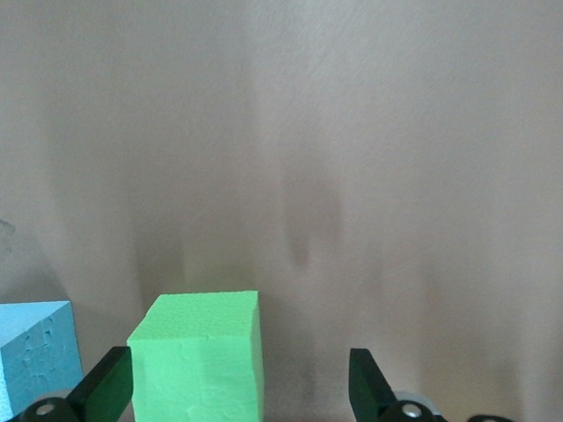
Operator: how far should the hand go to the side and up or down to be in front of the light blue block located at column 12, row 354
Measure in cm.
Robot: 11.2 centimetres to the left and 0.0 centimetres up
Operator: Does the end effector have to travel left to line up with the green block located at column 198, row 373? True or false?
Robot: true
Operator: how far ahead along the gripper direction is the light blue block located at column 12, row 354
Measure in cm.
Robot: about 1.3 centimetres
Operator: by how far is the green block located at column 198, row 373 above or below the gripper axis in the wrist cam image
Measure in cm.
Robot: 0.3 centimetres down
